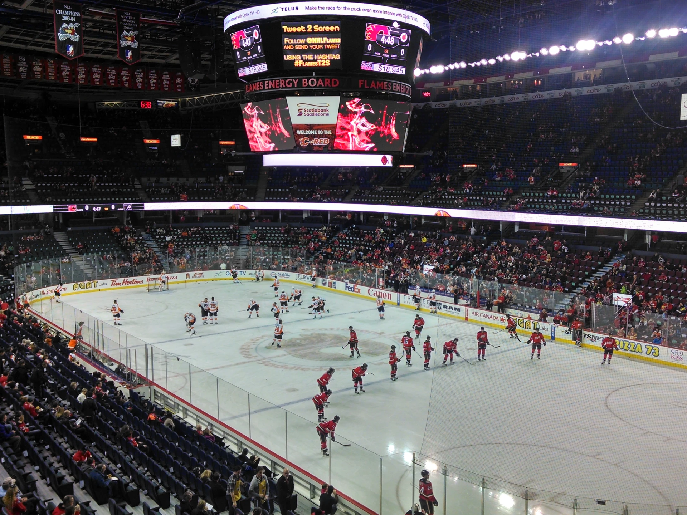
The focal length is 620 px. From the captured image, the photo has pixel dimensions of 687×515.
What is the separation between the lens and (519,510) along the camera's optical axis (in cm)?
915

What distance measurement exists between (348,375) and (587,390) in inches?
286

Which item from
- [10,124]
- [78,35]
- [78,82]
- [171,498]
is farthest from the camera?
[10,124]

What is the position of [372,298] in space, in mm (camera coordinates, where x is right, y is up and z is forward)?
(1554, -2213, 33026)

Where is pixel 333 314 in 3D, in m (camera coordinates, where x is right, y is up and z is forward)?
(-0.47, -2.69, 29.12)

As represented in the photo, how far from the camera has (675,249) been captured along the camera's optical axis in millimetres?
26847

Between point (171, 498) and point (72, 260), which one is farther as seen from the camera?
point (72, 260)

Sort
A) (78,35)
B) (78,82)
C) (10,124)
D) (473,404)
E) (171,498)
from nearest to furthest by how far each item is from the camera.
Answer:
(171,498) < (473,404) < (78,35) < (78,82) < (10,124)

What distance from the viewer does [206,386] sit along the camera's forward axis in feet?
51.0

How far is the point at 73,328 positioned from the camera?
25078mm

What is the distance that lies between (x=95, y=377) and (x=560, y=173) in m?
26.0

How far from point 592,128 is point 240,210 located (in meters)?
26.4

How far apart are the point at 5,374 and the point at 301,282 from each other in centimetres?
2311

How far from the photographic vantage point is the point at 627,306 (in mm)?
21918

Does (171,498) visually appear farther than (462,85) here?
No

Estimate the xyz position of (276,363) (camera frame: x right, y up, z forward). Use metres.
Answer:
(-2.23, -3.58, 20.91)

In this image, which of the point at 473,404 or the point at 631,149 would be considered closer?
the point at 473,404

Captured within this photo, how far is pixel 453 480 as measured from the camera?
9.84 meters

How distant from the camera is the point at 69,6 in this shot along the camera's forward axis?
66.8 ft

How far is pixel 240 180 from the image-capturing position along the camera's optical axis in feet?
159

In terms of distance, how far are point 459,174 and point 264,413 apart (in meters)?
27.6

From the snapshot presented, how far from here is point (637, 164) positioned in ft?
98.9

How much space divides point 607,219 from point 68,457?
80.3 ft
